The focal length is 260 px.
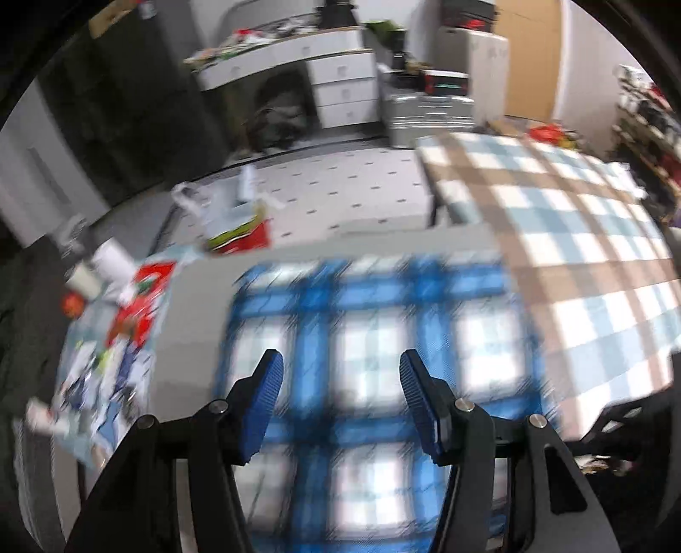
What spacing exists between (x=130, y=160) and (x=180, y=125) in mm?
528

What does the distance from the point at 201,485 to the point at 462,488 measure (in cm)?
6.4

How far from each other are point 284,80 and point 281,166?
0.531 meters

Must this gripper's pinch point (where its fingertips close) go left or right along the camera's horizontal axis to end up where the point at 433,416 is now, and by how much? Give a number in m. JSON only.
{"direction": "right", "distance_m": 0.030}

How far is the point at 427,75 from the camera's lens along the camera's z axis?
0.807 m

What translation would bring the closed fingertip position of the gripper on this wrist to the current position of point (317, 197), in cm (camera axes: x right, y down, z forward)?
(-8.6, -39.6, 84.2)

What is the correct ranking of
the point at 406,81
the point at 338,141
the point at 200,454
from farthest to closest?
the point at 338,141, the point at 406,81, the point at 200,454

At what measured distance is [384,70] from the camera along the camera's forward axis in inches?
36.32

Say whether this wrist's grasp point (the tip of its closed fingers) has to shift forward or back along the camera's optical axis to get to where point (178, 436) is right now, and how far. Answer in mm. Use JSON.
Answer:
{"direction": "back", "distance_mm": 67}

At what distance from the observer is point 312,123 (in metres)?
1.266

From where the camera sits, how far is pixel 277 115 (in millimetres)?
1178

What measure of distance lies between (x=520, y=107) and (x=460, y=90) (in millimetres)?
1034

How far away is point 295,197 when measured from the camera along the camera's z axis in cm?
100.2

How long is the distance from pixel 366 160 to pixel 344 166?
0.107m

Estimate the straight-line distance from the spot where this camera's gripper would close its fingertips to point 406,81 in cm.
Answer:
131.0

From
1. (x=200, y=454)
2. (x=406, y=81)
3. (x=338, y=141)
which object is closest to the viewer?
(x=200, y=454)

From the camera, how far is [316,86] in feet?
3.379

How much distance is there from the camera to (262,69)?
1.006 metres

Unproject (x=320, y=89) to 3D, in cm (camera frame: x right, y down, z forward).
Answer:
(-9.6, -101.4, 104.3)

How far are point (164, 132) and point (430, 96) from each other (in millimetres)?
1437

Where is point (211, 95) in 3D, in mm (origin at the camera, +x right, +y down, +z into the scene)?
(-726, -1115, 1060)

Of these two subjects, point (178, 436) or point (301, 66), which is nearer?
point (178, 436)

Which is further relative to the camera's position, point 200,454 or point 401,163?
point 401,163

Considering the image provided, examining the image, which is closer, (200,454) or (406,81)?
(200,454)

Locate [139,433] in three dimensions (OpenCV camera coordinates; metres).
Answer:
(-0.068, 0.048, 0.060)

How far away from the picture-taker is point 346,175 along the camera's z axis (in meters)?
1.034

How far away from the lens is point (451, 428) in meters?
0.069
